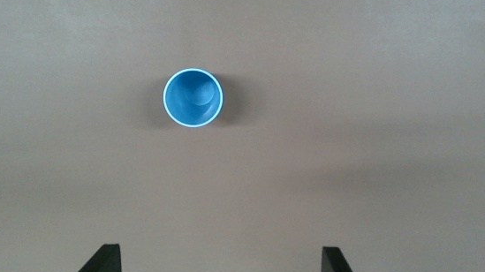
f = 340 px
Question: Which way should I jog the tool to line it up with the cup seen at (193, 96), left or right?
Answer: Easy: left.

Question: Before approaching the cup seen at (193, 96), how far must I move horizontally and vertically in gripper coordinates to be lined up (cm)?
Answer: You'd move 7.3cm left and 6.7cm up.

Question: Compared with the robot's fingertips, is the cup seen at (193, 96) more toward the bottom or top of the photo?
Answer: The cup seen at (193, 96) is nearer the top of the photo than the robot's fingertips.

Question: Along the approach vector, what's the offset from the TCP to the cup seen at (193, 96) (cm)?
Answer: 40.1cm in the pointing direction.

